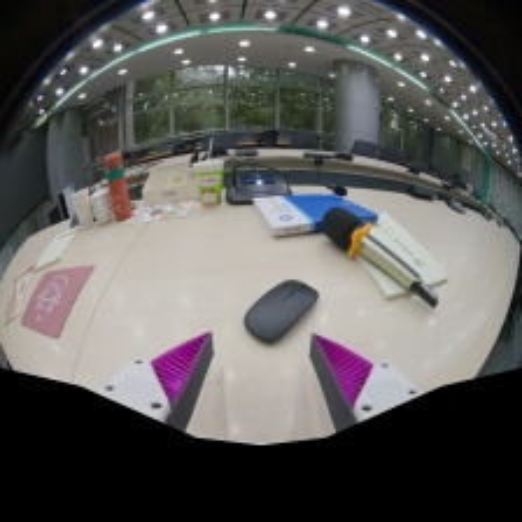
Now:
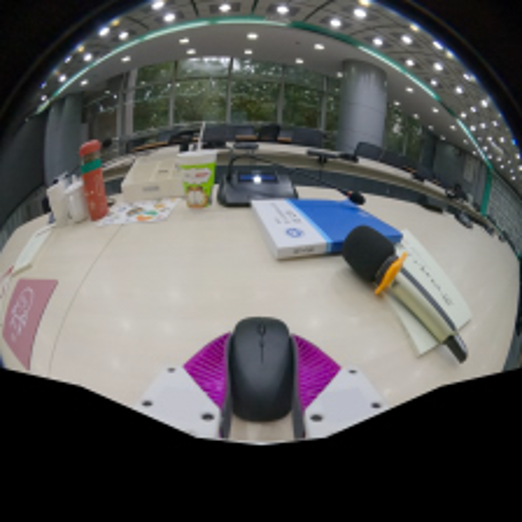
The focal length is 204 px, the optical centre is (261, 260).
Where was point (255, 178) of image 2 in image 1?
[256, 180]
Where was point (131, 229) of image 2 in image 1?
[156, 225]
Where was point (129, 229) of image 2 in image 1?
[154, 225]
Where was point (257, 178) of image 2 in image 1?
[258, 180]
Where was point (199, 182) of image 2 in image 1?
[211, 186]
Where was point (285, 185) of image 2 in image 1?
[281, 185]
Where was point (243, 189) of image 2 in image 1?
[246, 190]
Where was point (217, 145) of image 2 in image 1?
[220, 153]
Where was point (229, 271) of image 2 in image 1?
[239, 246]
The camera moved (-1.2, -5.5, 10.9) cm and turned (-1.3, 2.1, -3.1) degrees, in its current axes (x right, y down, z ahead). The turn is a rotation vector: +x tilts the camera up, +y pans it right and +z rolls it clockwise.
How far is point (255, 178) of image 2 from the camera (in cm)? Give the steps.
Match in image 1: (256, 180)
Lens distortion: small
With the camera's turn undone = (256, 180) rotated by (1.3, -2.1, 3.1) degrees = (253, 174)
Shift in y = 174 − 178 = -4 px, too small to triangulate
Depth ≈ 51.3 cm
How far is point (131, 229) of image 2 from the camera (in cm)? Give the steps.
Match in image 1: (156, 225)
Lens distortion: too large to triangulate
Depth ≈ 37.1 cm
